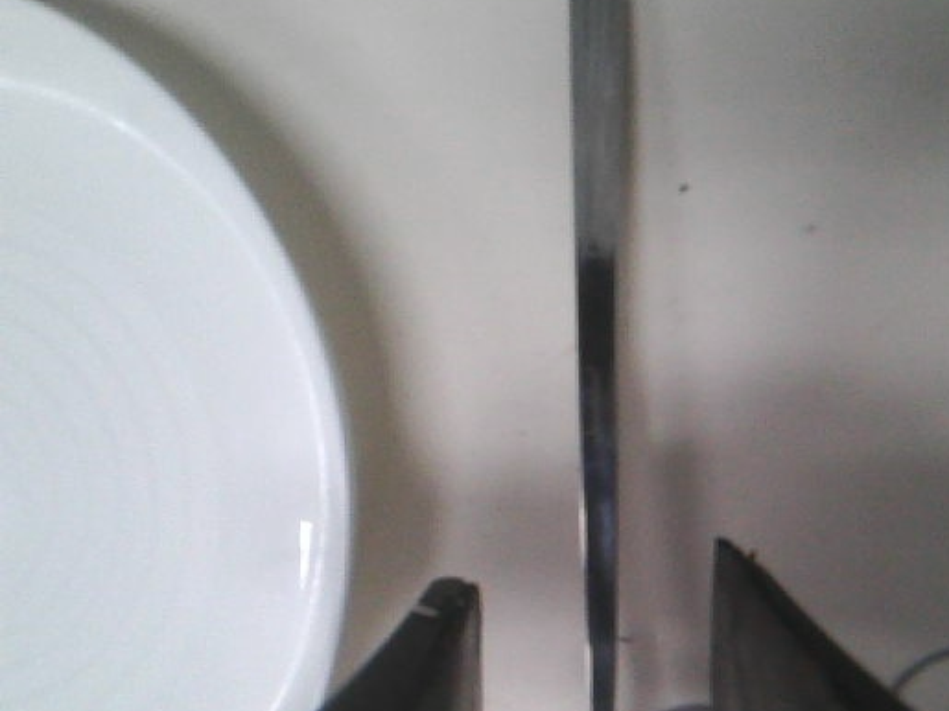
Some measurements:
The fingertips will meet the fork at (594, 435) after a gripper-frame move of 0.2 cm left, 0.9 cm up and 4.7 cm forward.
